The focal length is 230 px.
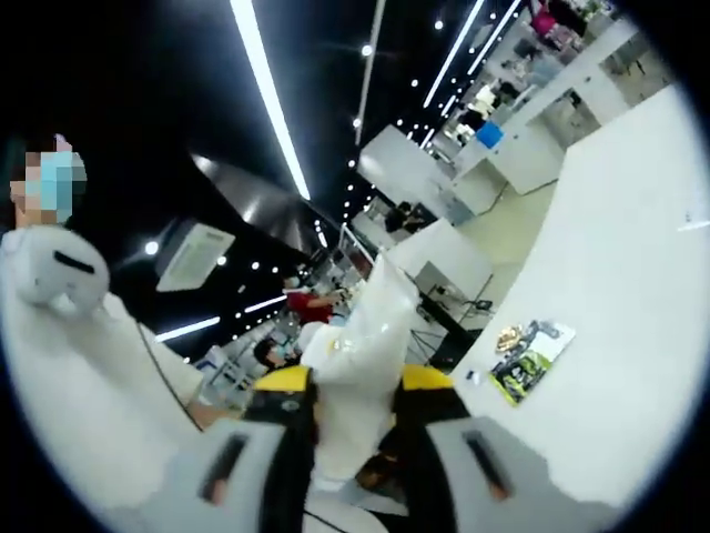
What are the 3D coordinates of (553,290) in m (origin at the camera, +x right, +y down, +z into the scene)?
(0.407, 0.054, 0.351)

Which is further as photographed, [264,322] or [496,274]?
[264,322]

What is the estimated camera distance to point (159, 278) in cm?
188.4

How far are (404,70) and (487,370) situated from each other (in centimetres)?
459.8

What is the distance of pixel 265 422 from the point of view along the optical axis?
61 mm

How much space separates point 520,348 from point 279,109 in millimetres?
2360

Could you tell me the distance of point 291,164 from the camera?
2.77 metres

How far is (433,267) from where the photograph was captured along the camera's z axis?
75.28 inches

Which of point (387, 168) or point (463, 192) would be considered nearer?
point (463, 192)

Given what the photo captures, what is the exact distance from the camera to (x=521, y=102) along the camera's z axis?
9.476ft

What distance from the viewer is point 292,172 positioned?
3014 millimetres

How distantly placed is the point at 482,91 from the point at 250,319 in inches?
335.73

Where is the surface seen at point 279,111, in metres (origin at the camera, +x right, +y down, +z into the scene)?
(-0.725, -1.433, 1.756)

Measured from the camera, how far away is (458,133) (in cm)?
455.5

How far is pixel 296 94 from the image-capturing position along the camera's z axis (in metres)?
2.15

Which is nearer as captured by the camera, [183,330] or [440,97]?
[183,330]

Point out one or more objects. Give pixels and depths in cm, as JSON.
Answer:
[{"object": "printed packet", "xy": [530, 358], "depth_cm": 29.8}]

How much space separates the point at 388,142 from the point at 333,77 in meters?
2.30
